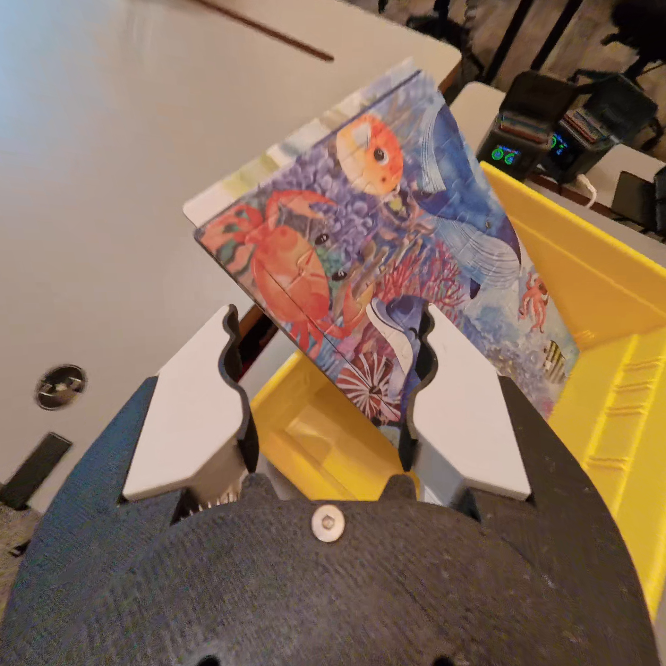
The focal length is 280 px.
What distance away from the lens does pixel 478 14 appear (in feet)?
6.773

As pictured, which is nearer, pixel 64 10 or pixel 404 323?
pixel 404 323

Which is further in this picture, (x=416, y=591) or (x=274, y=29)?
(x=274, y=29)

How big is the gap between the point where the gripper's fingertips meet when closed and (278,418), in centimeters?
9.6

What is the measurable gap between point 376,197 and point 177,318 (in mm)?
189

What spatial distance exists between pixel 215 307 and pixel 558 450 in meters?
0.247

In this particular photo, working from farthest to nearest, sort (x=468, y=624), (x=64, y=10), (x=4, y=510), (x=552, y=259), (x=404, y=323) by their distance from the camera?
1. (x=4, y=510)
2. (x=64, y=10)
3. (x=552, y=259)
4. (x=404, y=323)
5. (x=468, y=624)

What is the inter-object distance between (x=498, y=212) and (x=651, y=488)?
0.698 ft

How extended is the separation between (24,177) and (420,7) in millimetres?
2956

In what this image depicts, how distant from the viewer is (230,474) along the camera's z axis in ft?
0.222

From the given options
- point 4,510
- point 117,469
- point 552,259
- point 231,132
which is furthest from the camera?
point 4,510

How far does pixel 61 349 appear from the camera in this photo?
8.79 inches

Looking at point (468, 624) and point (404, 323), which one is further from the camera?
point (404, 323)

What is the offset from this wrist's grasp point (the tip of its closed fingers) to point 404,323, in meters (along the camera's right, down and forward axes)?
(0.048, 0.008, 0.036)

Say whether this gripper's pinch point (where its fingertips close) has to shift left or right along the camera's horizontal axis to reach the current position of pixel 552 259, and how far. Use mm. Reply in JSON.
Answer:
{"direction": "right", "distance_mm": 201}

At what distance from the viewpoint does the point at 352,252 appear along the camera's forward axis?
0.173m

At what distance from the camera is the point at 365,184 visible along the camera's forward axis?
7.06 inches

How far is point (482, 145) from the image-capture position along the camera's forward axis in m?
0.369

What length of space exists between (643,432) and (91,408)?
0.392 meters

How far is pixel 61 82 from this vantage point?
13.56 inches

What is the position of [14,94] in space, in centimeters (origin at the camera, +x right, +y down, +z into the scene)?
(-37.5, -28.1, 32.9)

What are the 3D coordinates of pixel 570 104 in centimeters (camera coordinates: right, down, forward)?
(28.7, -27.7, 33.9)

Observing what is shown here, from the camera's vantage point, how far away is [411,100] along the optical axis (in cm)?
19.9

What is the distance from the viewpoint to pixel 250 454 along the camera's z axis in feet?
0.241

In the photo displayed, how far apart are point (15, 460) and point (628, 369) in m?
0.469

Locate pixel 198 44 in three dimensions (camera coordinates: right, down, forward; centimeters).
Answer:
(-19.2, -41.4, 40.1)

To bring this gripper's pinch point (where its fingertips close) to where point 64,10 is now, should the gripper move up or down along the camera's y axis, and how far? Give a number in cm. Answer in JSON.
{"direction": "up", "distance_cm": 45.0}
